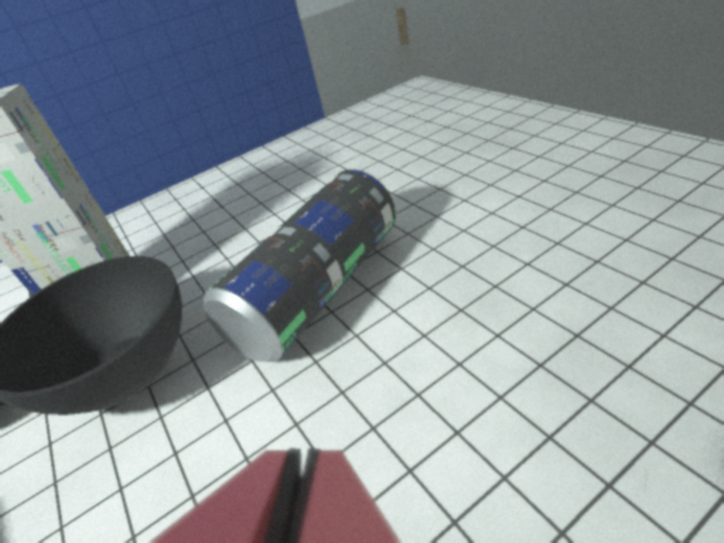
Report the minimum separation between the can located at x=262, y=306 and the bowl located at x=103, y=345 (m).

0.013

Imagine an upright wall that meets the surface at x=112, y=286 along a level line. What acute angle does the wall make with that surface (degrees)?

20

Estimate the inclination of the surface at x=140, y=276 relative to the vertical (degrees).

15

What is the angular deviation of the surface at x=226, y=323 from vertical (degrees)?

0

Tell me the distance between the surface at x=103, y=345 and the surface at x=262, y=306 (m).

0.129

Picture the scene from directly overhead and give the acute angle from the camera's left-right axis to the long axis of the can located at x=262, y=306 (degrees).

58

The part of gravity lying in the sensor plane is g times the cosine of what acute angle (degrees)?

38

